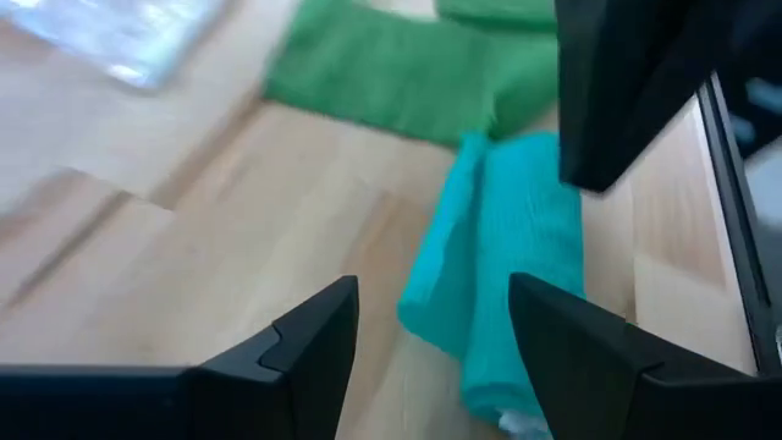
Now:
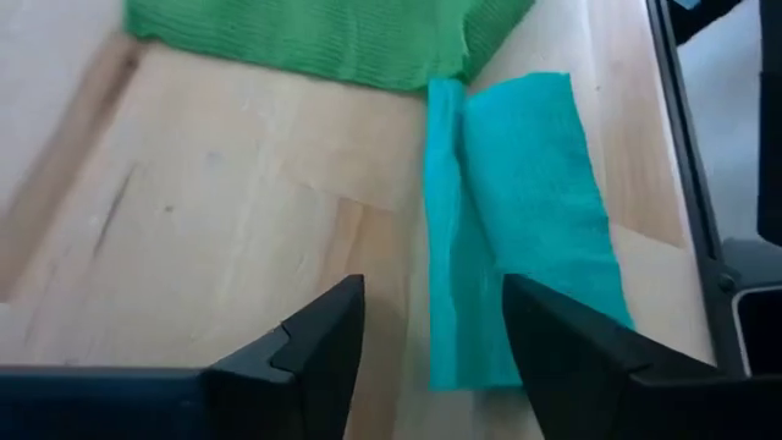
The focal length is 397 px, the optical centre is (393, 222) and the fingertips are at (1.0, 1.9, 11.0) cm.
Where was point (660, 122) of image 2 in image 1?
[702, 174]
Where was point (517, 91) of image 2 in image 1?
[525, 145]
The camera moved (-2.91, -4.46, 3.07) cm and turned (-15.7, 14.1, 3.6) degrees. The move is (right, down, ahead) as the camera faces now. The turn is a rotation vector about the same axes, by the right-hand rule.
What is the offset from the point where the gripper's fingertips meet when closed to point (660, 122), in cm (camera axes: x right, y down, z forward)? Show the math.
In image 1: (702, 174)
Lens distortion: small
With the camera's turn undone = (702, 174) rotated by (15.7, -14.1, -3.6) degrees = (577, 57)
Shift in x = 577 − 660 = -83 px
Pixels from centre = 577 − 393 = 184 px
Depth = (focal length × move right − pixels from centre × move ahead) / shift = (397 × (-2.91) − 184 × 3.07) / (-83) = (-1155.27 − 564.88) / (-83) = -1720.15 / (-83) = 20.7 cm
Right of the camera ≈ 14.1 cm
Down from the camera ≈ -5.3 cm
Offset = (right, down, depth) − fingertips = (14.1, -5.3, 20.7) − (1.0, 1.9, 11.0) = (13.1, -7.2, 9.7) cm
Is that point where the fingertips would close? no
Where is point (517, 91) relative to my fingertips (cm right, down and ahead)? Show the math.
In image 1: (525, 145)
Lens distortion: small
With the camera's turn undone = (525, 145) rotated by (15.7, -14.1, -3.6) degrees = (421, 24)
Shift in x = 421 − 517 = -96 px
Pixels from centre = 421 − 393 = 28 px
Depth = (focal length × move right − pixels from centre × move ahead) / shift = (397 × (-2.91) − 28 × 3.07) / (-96) = (-1155.27 − 85.96) / (-96) = -1241.23 / (-96) = 12.9 cm
Right of the camera = (x − centre x) × depth / focal length = (517 − 393) × 12.9 / 397 = 4.0 cm
Down from the camera = (y − centre y) × depth / focal length = (91 − 222) × 12.9 / 397 = -4.3 cm
Offset = (right, down, depth) − fingertips = (4.0, -4.3, 12.9) − (1.0, 1.9, 11.0) = (3.0, -6.2, 1.9) cm
Is that point where the fingertips would close? no
